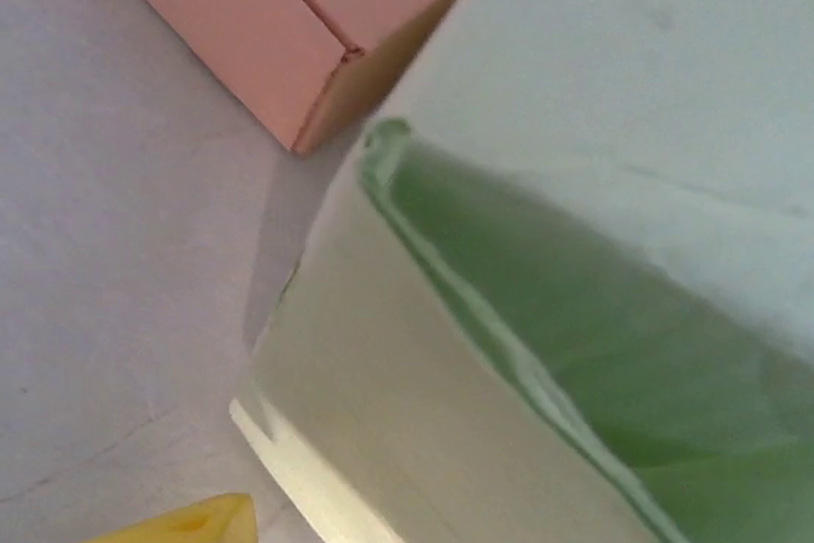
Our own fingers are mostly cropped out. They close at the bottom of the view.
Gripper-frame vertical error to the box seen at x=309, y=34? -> 7.1 cm up
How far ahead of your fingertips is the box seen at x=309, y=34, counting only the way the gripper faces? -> 5.6 cm
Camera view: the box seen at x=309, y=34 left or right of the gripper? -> left
